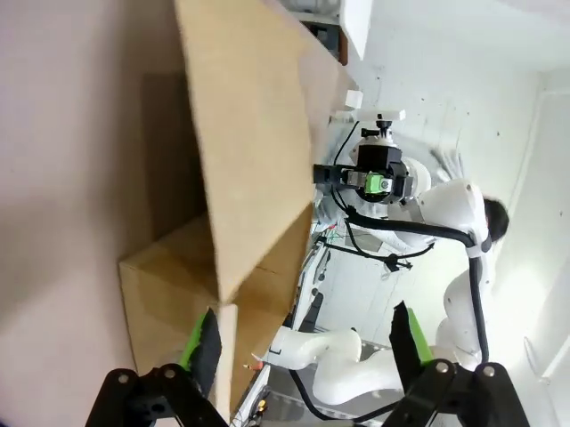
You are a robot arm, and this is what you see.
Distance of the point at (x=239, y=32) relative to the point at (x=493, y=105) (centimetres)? roughly 318.3 centimetres
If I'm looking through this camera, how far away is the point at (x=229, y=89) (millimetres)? Somewhere near 183 millimetres.
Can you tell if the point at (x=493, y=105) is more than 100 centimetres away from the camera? yes
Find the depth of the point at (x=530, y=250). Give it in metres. 2.224 metres.
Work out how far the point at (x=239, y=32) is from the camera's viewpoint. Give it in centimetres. About 19.1 centimetres from the camera.
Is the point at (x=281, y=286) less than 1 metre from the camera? yes
